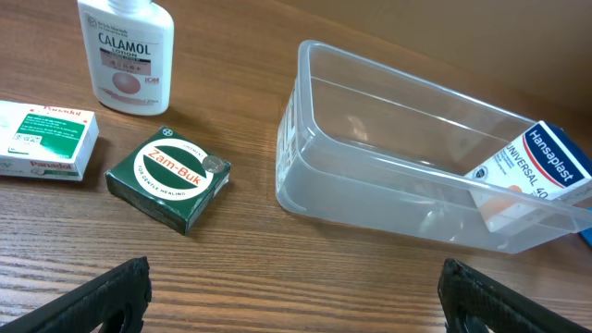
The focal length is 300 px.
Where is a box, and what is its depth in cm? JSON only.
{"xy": [537, 172], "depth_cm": 31.7}
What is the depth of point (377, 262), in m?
0.268
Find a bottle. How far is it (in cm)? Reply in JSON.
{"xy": [126, 51], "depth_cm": 22.1}
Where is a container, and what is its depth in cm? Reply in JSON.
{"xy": [388, 166], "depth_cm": 20.6}
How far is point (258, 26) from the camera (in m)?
0.459
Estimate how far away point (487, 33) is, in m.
0.616
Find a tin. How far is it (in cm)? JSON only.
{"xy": [168, 178], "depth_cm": 21.6}
